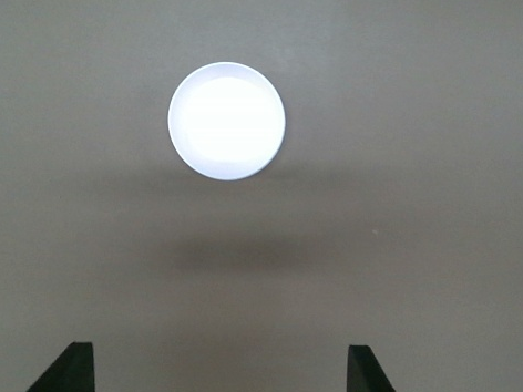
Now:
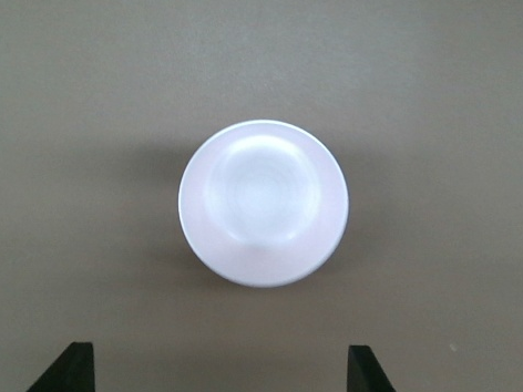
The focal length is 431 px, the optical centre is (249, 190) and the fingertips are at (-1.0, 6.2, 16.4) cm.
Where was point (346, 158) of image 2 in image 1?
[286, 93]
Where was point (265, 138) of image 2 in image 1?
[227, 77]
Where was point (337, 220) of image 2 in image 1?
[278, 136]
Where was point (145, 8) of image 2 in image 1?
out of view
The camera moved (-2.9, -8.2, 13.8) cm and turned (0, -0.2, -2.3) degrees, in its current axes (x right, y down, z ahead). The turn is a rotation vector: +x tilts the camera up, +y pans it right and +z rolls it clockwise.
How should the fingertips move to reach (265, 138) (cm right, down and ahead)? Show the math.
In image 1: (227, 77)
Lens distortion: small
Without the rotation = (227, 77) rotated by (0, 0.2, 2.3) degrees = (233, 76)
Parallax in y = 76 - 138 = -62 px
Pixels from centre = 76 - 190 = -114 px
Depth = (focal length × move down - pixels from centre × move ahead) / parallax = (431 × (-8.2) - (-114) × 13.8) / (-62) = (-3534.2 - (-1573.2)) / (-62) = -1961 / (-62) = 31.6 cm
Right of the camera = (x - centre x) × depth / focal length = (265 - 249) × 31.6 / 431 = 1.2 cm
Down from the camera = (y - centre y) × depth / focal length = (138 - 190) × 31.6 / 431 = -3.8 cm
Offset = (right, down, depth) - fingertips = (1.2, -3.8, 31.6) - (-1.0, 6.2, 16.4) = (2.2, -10.0, 15.2) cm
Would closing now pinch that exact spot? no
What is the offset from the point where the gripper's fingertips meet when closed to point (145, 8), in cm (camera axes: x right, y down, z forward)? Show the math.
In image 1: out of view, so can't triangulate
Depth ≈ 31.6 cm
Right of the camera ≈ -7.7 cm
Down from the camera ≈ -13.5 cm
Offset = (right, down, depth) - fingertips = (-7.7, -13.5, 31.6) - (-1.0, 6.2, 16.4) = (-6.7, -19.7, 15.2) cm
Would closing now pinch that exact spot? no
